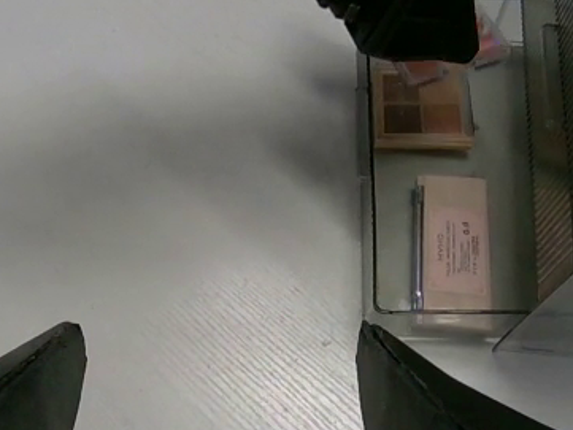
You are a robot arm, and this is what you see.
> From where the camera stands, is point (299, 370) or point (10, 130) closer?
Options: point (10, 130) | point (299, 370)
point (299, 370)
